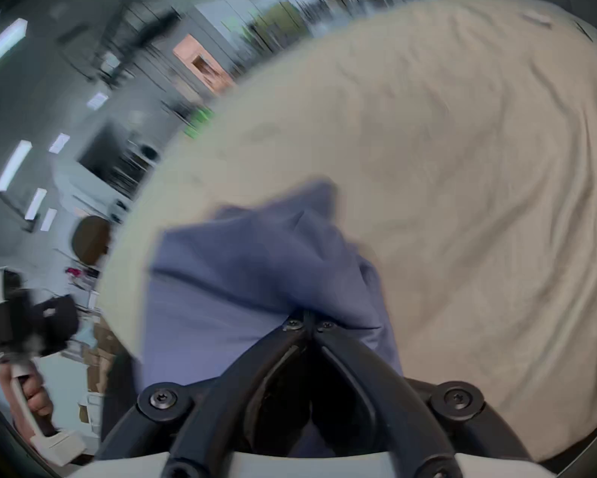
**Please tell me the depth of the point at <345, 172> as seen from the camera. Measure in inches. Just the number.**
6.8

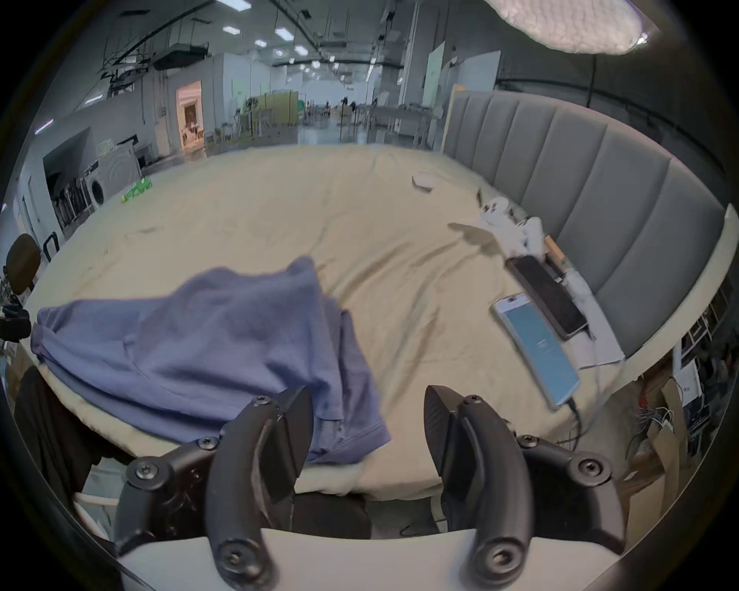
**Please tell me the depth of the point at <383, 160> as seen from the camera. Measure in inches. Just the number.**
25.7

